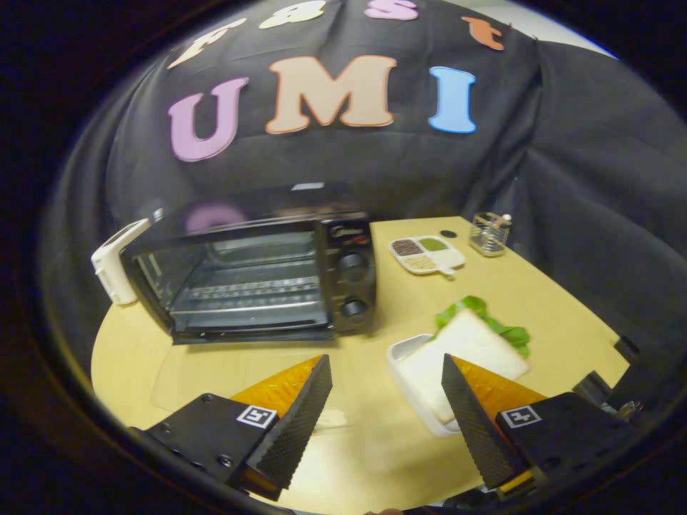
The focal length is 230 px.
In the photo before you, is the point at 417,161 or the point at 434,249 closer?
the point at 434,249

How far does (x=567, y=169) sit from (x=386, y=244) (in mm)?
751

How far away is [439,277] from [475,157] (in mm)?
558

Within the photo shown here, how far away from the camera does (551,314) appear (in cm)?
29.9

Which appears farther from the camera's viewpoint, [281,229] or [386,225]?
[386,225]

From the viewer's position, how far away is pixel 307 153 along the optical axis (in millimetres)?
612

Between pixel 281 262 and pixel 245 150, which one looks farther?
pixel 245 150

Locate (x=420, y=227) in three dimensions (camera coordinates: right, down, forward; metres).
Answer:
(0.229, -0.108, 0.676)

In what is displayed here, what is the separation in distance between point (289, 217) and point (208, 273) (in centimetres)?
31.0

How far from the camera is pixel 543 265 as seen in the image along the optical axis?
2.262 feet

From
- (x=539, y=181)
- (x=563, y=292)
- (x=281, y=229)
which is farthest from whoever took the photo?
(x=539, y=181)

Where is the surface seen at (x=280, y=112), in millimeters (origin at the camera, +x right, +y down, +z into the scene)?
(-205, -462, 524)

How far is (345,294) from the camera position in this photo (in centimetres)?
28.4

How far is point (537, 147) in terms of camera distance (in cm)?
58.0

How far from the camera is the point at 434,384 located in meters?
0.179

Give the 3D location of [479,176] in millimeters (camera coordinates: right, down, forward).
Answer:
(471, -348, 694)

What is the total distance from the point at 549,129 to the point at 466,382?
1.025 meters

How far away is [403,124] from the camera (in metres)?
0.576

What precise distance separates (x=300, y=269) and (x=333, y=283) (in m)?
0.176

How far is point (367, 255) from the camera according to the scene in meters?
0.257

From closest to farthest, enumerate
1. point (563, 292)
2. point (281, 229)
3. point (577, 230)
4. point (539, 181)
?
point (281, 229) < point (563, 292) < point (577, 230) < point (539, 181)

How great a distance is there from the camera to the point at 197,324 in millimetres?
304

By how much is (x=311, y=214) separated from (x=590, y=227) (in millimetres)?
878
